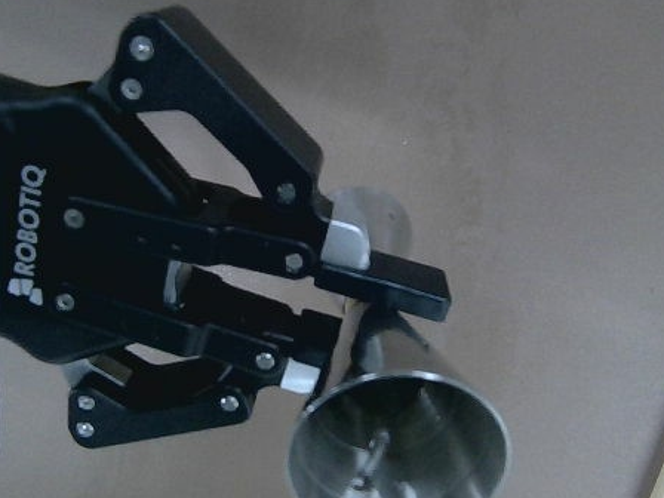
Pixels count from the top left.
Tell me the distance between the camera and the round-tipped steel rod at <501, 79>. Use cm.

no round-tipped steel rod in this image

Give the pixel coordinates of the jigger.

<402, 436>

